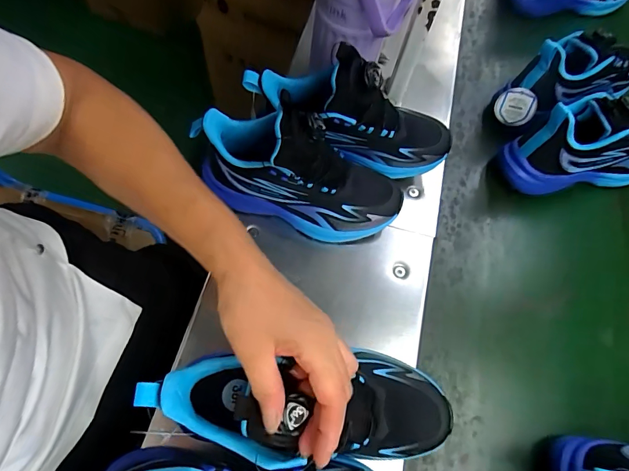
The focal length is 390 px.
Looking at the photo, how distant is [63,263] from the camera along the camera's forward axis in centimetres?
38.6

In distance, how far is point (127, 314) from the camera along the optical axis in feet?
1.34

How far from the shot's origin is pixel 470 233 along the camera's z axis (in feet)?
1.64

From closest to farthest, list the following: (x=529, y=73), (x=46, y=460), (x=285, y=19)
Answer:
(x=46, y=460) → (x=529, y=73) → (x=285, y=19)

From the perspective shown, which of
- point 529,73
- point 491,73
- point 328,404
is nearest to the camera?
point 328,404

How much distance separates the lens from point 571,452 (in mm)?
378

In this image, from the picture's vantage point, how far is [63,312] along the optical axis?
1.166 ft

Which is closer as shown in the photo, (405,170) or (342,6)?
(342,6)

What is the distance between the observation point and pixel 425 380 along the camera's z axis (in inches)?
13.98

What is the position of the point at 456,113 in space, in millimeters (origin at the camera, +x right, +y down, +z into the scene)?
(205, -179, 581)

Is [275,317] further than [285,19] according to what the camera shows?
No

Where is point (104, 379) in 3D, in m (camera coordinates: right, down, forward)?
(-0.210, 0.144, 0.376)

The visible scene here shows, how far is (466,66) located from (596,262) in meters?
0.34

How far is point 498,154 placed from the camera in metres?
0.56

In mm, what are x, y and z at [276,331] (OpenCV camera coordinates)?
(-25, 60, 243)

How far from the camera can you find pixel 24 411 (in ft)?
0.98

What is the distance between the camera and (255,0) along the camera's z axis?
97.1 cm

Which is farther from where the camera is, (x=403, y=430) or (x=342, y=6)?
(x=342, y=6)

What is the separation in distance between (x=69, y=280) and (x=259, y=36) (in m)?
0.87

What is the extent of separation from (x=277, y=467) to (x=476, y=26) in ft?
2.36

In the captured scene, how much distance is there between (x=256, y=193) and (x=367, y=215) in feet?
0.40

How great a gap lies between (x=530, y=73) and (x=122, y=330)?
0.58 m

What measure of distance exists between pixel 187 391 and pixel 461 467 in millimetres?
283
